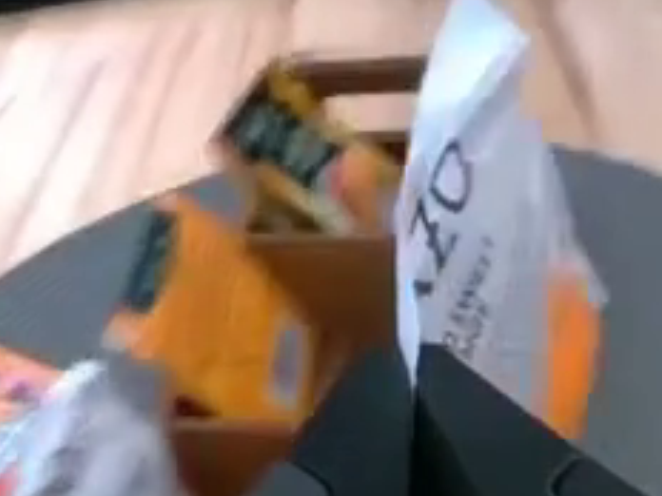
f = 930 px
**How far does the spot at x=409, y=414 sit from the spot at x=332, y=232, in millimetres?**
about 222 mm

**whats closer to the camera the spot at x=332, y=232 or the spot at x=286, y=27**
the spot at x=332, y=232

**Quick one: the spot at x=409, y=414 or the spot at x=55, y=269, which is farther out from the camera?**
the spot at x=55, y=269

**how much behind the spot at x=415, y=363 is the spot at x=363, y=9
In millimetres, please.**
about 429 mm

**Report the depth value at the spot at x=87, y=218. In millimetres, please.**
about 415 mm

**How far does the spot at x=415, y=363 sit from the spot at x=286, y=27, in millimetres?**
about 454 mm

